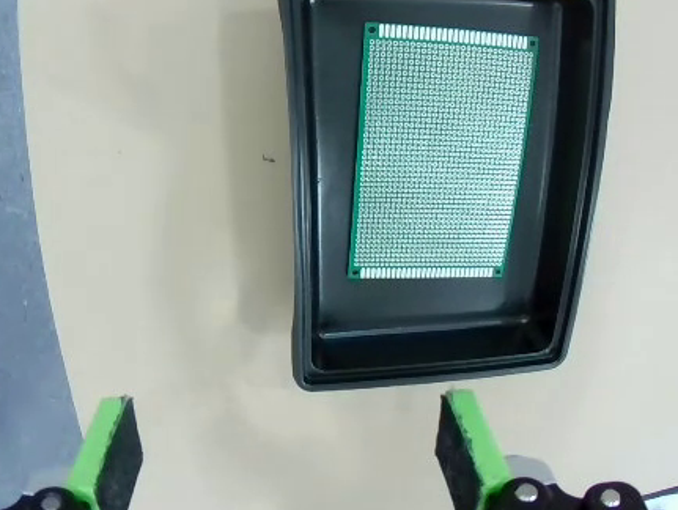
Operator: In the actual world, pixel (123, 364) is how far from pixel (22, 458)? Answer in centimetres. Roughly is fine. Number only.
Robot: 155
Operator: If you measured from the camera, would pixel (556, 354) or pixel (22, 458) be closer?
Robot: pixel (556, 354)
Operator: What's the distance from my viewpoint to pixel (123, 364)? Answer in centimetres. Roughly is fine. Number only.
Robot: 29
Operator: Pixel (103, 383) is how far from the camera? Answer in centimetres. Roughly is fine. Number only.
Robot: 29
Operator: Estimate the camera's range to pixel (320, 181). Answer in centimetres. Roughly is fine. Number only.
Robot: 25
